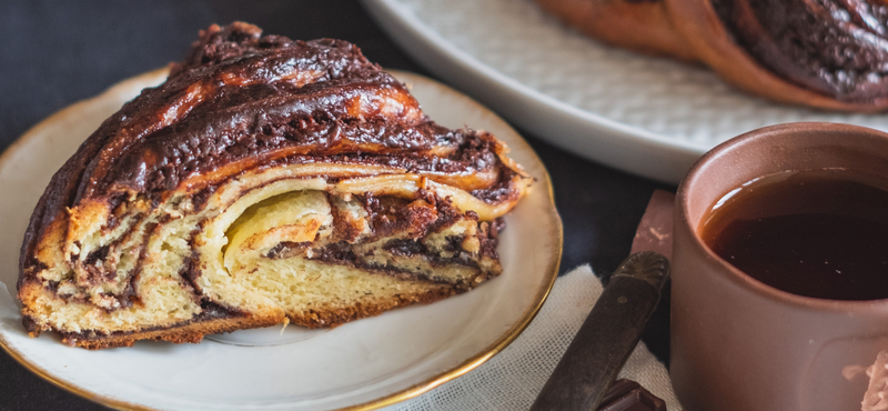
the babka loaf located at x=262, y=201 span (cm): 14.5
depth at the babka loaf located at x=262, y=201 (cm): 32.1
